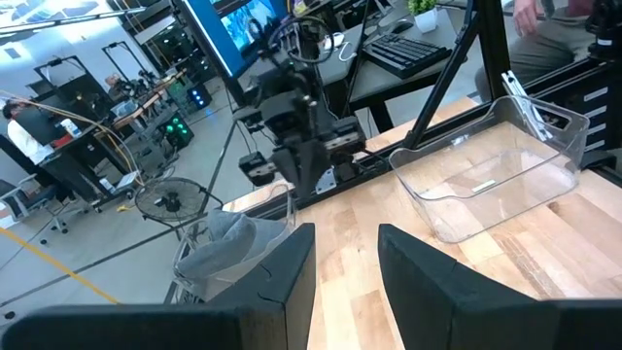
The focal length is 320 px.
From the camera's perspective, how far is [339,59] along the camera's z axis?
110.1 centimetres

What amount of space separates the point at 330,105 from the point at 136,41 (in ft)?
18.56

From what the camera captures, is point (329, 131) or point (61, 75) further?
point (61, 75)

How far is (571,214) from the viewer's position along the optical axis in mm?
444

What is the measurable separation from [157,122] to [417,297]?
5.70 metres

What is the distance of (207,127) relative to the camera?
535.0 centimetres

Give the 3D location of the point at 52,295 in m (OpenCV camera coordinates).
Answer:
(-2.528, 1.133, 3.014)

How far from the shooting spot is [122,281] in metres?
2.65

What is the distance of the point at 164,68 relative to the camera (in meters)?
5.54

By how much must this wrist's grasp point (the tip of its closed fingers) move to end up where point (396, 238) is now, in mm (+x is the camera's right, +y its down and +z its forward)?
(13, -2, -19)

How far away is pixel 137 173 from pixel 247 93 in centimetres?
403.2

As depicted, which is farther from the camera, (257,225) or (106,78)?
(106,78)

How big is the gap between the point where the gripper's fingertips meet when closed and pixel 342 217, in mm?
561

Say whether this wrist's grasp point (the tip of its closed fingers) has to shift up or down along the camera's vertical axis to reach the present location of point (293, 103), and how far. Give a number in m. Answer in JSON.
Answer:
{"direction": "up", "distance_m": 0.119}

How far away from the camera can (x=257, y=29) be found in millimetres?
1207

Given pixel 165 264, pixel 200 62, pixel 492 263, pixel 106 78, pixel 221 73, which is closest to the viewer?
pixel 492 263

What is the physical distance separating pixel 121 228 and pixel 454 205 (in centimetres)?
397.0

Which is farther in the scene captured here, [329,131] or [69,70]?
[69,70]

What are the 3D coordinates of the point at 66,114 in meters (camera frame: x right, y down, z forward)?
(-3.043, -0.788, 3.828)

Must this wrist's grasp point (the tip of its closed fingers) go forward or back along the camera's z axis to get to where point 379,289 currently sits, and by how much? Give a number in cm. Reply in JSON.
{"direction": "forward", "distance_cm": 38.1}

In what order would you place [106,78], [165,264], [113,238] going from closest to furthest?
[165,264] < [113,238] < [106,78]

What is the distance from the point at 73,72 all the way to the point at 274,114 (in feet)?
18.98

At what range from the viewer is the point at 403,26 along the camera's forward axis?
1.28 metres

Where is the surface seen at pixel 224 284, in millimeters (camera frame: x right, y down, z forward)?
(-174, 207, 610)

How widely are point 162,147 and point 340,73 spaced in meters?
4.63

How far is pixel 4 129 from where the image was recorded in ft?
12.04

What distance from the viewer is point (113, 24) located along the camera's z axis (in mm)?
5104
